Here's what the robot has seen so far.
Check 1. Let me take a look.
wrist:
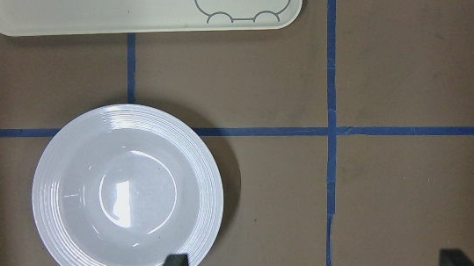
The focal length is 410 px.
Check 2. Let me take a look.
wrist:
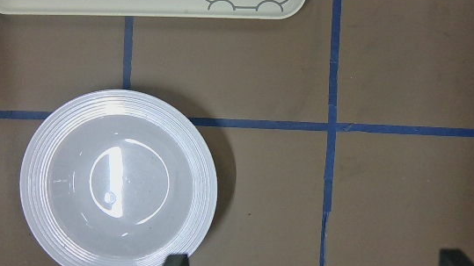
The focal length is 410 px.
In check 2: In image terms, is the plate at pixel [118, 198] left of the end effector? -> Yes
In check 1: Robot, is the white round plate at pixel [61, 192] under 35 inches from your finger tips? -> Yes
